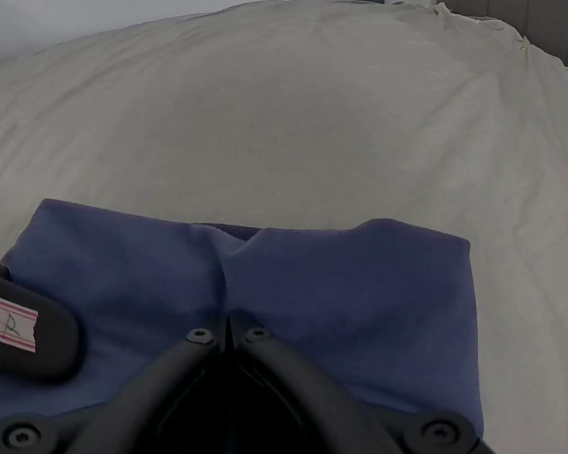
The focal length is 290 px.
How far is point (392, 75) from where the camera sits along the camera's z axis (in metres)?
0.31

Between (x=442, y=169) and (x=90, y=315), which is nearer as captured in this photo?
(x=90, y=315)

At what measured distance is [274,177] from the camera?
8.08 inches

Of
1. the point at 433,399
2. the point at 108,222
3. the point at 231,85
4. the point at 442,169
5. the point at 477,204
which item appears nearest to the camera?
the point at 433,399

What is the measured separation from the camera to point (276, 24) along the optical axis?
0.49m

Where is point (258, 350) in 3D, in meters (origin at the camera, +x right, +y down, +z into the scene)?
(-0.006, 0.036, 0.082)

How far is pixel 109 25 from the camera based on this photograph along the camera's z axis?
799 millimetres

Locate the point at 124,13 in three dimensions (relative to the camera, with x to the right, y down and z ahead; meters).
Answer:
(-0.572, -0.791, 0.778)

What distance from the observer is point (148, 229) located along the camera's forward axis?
125 millimetres

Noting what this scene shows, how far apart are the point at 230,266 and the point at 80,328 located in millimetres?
78

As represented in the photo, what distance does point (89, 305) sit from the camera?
112 millimetres

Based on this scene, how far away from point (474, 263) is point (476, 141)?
0.13 metres

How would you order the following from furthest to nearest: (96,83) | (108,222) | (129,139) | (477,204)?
(96,83), (129,139), (477,204), (108,222)

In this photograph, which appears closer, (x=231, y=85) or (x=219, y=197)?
(x=219, y=197)

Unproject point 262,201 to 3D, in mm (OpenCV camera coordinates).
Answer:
(-14, -17, 192)

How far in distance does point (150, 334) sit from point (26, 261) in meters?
0.08

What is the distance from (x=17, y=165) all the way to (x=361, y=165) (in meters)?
0.33

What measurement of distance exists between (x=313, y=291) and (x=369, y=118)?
19.6 centimetres

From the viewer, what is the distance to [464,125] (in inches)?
9.51

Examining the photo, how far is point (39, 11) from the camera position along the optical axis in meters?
0.67

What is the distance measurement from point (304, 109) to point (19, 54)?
142.8 centimetres

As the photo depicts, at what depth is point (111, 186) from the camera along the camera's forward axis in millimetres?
199

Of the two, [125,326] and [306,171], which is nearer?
[125,326]
